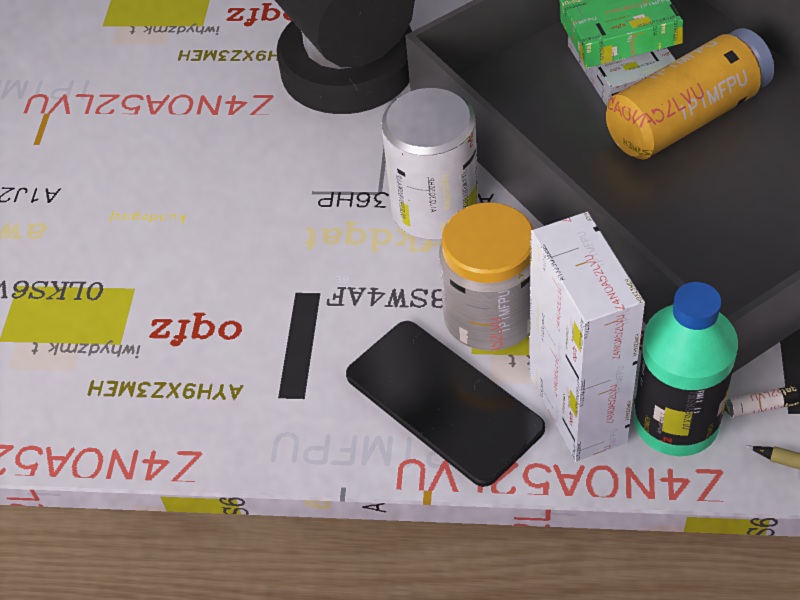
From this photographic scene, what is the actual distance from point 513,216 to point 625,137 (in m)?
0.19

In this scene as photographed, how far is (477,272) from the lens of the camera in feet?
3.12

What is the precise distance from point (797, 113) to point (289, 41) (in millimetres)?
461

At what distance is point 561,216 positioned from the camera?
106.5 cm

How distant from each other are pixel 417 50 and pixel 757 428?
0.43 meters

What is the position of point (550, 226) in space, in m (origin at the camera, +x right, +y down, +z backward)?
(0.100, -0.049, -0.875)

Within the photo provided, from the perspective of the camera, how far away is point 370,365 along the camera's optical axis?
1017 mm

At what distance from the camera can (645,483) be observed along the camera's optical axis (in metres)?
0.95

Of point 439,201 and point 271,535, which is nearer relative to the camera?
point 439,201

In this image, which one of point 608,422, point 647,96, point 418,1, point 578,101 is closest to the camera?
point 608,422

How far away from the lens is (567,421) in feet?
3.10

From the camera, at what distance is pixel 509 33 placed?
4.000 ft

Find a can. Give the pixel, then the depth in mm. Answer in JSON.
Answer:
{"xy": [430, 159], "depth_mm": 1019}

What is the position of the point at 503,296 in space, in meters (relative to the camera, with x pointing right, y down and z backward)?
(0.076, -0.003, -0.968)

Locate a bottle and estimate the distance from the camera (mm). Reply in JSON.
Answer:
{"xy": [685, 372], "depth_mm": 878}

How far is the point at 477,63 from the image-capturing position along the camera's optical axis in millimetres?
1221

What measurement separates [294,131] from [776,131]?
0.43 meters

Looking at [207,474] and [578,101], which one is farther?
[578,101]

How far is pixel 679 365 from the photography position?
0.88m
